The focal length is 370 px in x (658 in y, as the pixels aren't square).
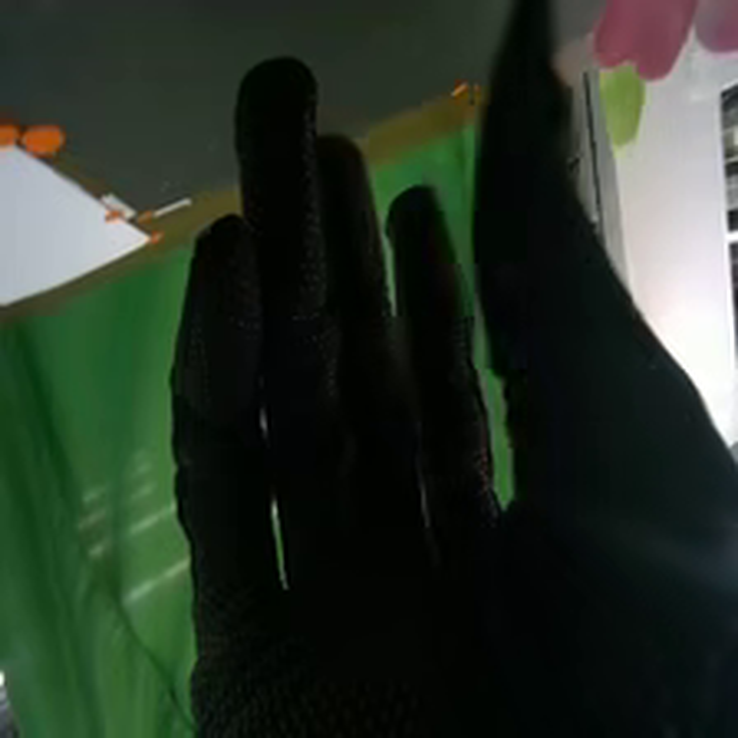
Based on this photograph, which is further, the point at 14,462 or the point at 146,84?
the point at 14,462

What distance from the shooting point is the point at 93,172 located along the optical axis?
0.653 feet

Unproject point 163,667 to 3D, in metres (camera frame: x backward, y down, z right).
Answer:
(-1.112, 0.510, -0.631)

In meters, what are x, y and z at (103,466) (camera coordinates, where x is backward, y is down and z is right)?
(-1.043, 0.159, -0.760)

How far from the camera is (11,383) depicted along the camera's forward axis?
95.9cm

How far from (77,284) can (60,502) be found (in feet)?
2.981

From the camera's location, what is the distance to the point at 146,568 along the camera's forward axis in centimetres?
108.6

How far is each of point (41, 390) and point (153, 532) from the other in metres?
0.353

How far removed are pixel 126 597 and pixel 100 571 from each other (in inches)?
3.20

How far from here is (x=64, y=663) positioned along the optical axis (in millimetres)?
1019

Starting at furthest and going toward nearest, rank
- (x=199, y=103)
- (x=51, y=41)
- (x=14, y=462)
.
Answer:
(x=14, y=462) > (x=199, y=103) > (x=51, y=41)

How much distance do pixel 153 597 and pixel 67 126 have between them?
3.794 ft

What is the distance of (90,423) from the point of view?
40.51 inches

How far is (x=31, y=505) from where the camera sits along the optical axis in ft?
3.220

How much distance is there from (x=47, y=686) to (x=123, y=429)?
0.427 meters

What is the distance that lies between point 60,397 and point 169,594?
0.427 m

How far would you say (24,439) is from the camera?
97.4 cm

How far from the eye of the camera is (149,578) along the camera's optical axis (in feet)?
3.572

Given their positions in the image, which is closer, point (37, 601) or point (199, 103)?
point (199, 103)

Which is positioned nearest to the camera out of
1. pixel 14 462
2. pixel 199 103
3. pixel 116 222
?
pixel 199 103

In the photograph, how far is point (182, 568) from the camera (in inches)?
43.82

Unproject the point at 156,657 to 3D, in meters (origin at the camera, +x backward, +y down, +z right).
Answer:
(-1.104, 0.490, -0.647)

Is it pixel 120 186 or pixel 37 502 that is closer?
pixel 120 186
